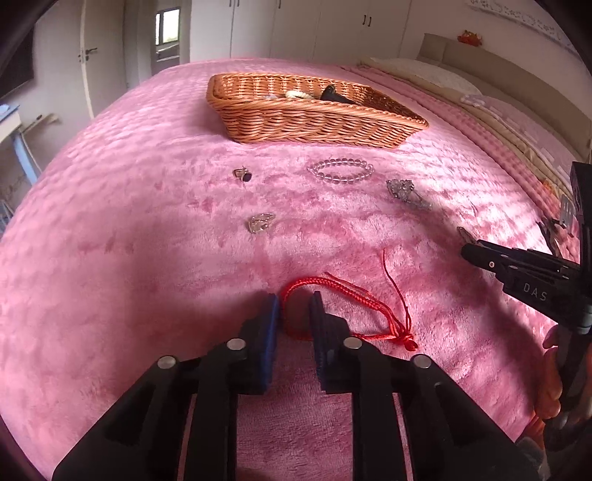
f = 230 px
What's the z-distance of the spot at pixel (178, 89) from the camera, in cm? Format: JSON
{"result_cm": 41.4}
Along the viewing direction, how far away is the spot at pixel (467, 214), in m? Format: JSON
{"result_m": 0.216}
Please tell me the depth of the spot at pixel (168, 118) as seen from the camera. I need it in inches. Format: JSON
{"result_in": 10.8}
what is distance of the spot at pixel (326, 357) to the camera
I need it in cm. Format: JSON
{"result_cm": 7.0}
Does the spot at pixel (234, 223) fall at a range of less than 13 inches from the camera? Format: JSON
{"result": true}
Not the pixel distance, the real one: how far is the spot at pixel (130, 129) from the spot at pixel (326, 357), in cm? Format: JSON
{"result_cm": 38.8}
